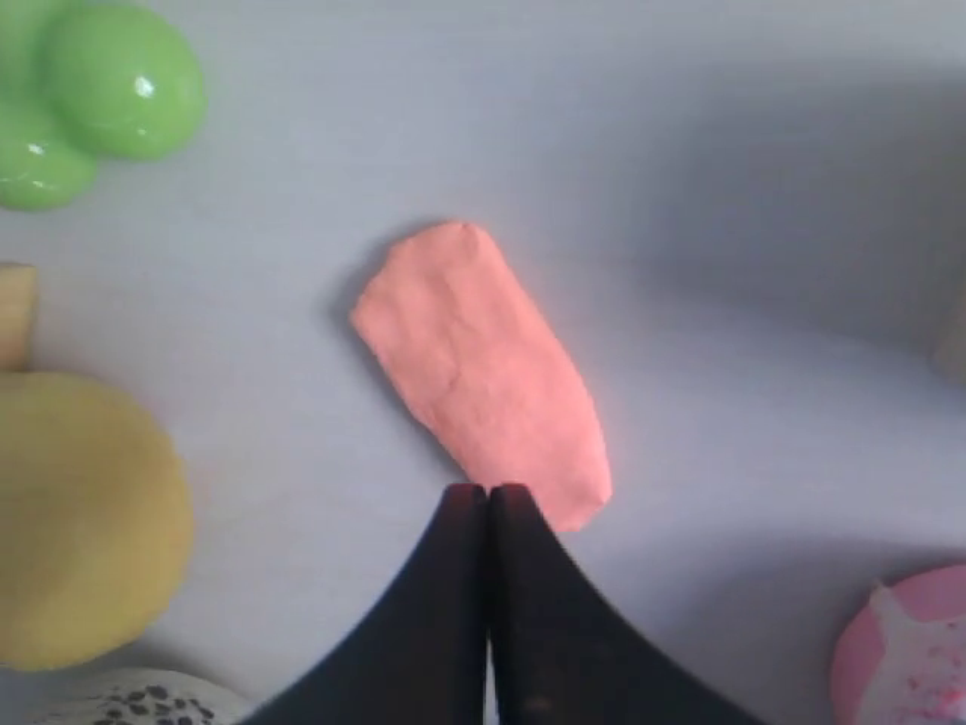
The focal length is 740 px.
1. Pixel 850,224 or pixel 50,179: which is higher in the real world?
Pixel 50,179
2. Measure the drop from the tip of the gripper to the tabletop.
6.8 centimeters
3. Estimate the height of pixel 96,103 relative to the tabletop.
2.9 centimeters
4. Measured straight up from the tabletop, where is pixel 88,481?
4.5 centimeters
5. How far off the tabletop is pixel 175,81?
2.3 centimeters
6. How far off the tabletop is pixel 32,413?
4.2 centimeters
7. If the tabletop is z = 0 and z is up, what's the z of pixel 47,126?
2.6 centimeters
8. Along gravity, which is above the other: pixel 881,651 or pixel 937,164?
Pixel 881,651
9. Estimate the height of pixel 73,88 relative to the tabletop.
3.0 centimeters
